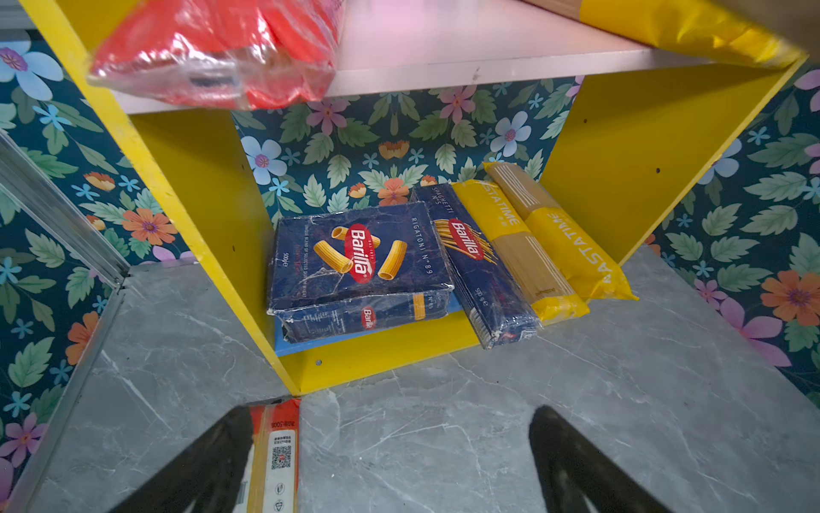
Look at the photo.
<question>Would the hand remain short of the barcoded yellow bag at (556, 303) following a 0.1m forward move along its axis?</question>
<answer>yes</answer>
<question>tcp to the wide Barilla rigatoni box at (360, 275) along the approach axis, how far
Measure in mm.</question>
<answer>220</answer>
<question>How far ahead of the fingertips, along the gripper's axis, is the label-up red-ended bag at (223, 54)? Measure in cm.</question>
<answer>6.1</answer>
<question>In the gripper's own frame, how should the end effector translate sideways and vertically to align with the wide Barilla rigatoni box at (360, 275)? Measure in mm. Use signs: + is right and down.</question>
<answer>-34, 72</answer>
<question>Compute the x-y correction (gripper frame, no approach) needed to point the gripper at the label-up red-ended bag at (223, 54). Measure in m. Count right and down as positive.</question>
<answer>-0.059, -0.103</answer>
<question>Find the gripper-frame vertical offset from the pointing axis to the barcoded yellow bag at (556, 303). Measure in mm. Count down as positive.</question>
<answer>109</answer>
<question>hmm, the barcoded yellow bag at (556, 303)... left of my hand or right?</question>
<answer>right</answer>
